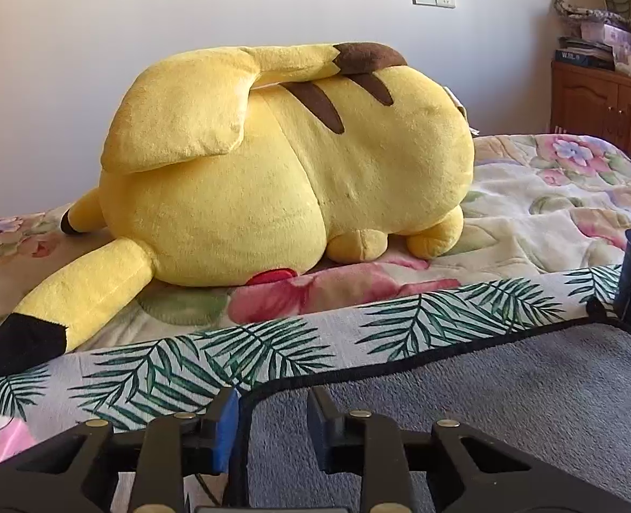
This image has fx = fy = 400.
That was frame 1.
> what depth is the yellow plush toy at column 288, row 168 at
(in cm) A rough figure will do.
35 centimetres.
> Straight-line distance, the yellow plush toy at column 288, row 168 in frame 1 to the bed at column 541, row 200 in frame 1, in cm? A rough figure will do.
41 centimetres.
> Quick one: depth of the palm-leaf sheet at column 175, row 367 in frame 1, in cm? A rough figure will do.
25 centimetres.
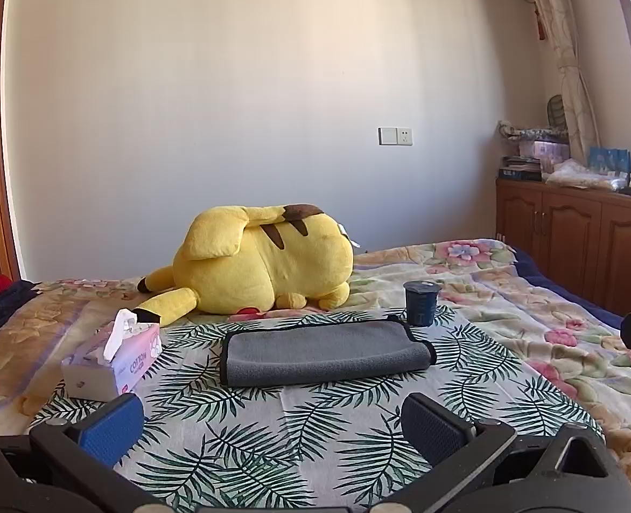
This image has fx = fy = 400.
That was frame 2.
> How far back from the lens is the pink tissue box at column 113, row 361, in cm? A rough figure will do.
44 centimetres.
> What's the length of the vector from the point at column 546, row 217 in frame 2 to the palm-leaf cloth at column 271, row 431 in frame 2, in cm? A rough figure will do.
169 centimetres.
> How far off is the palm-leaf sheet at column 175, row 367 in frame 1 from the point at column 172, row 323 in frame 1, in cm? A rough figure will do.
8 centimetres.
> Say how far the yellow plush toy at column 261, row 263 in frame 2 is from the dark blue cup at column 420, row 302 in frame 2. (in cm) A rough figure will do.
33 centimetres.
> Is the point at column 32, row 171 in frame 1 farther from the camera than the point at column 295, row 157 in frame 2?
No.
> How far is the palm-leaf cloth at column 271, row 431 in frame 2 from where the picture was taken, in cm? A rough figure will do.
40 centimetres.
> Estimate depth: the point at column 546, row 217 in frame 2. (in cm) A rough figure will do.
162 centimetres.
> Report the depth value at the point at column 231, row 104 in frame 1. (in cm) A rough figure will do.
31 centimetres.
